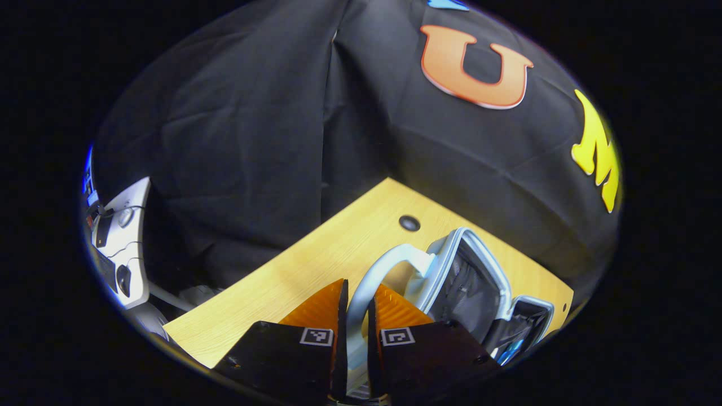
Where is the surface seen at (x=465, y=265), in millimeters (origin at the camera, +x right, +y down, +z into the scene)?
(136, 86, 191)

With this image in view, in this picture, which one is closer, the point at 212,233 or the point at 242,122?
the point at 242,122

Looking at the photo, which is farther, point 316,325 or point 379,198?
point 379,198

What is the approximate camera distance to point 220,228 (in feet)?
1.623

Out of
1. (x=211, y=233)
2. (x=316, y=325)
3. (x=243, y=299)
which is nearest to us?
(x=316, y=325)

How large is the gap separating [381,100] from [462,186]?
33.0cm

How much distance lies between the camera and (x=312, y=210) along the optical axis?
647mm

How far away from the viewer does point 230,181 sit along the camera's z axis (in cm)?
42.7

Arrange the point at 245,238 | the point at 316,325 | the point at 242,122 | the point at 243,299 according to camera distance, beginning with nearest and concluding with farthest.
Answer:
the point at 316,325 < the point at 243,299 < the point at 242,122 < the point at 245,238

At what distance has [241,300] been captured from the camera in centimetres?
18.3

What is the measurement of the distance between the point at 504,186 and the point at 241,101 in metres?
0.687

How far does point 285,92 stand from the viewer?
0.340 m

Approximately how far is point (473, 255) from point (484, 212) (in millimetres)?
303

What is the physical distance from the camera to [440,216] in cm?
42.5

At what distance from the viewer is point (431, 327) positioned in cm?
6.1

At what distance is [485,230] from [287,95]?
0.682m

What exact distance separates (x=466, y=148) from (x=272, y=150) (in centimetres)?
50.2

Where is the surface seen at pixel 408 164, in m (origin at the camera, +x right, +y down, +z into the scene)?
(0.136, -0.130, 0.468)

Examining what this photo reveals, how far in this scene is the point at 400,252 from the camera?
5.39 inches

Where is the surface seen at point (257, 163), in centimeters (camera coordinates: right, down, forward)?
(-28.7, -13.7, 44.1)

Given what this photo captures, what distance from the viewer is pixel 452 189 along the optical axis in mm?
430

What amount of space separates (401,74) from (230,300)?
0.615m

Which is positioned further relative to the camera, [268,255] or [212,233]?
[268,255]
